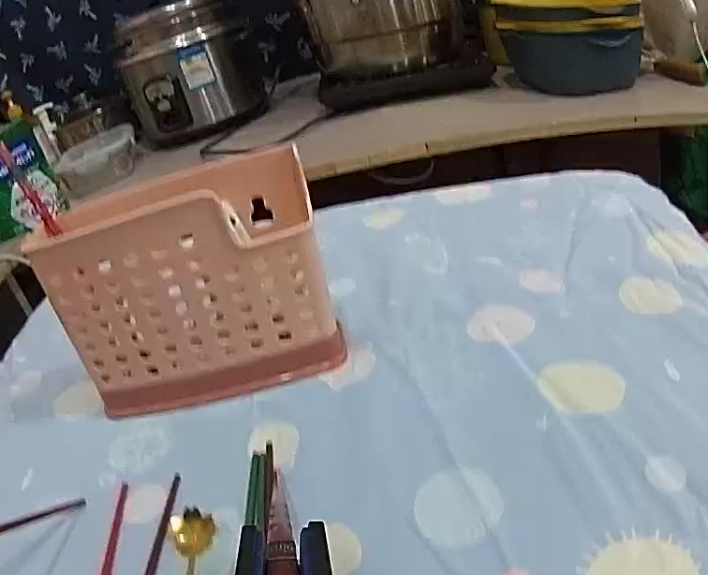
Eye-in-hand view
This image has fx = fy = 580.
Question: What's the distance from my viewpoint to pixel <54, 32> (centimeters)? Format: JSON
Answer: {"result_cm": 112}

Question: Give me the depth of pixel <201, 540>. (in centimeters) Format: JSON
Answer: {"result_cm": 28}

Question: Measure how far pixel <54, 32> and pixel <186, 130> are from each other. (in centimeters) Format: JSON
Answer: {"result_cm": 53}

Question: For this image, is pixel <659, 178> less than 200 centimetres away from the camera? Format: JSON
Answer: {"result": true}

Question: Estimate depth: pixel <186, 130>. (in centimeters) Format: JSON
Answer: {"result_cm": 97}

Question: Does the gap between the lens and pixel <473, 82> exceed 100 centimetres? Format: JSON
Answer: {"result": false}

